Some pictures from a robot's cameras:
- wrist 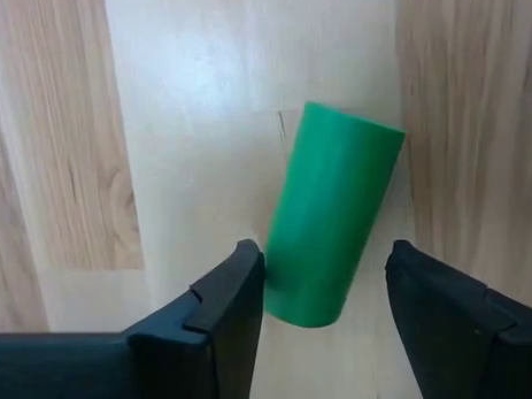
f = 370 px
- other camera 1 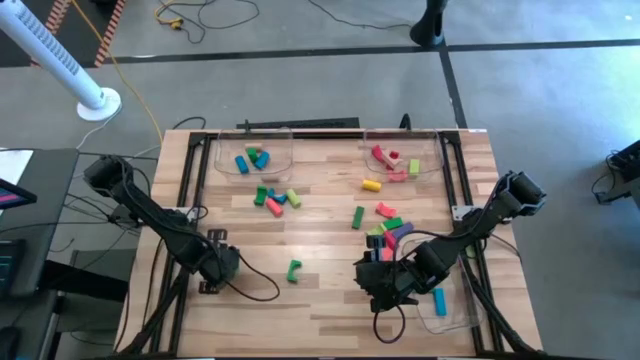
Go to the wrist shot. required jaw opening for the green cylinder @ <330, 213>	2.7 centimetres.
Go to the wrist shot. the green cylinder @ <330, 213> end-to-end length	6.0 centimetres.
